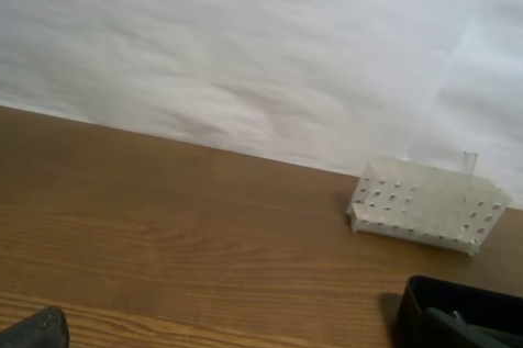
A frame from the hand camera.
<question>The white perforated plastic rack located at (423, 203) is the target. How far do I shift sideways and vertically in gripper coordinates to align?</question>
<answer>Right: 21.8 centimetres, down: 13.8 centimetres</answer>
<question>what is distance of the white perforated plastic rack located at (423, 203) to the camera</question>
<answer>46.0 centimetres</answer>
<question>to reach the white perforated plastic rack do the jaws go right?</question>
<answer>Yes</answer>
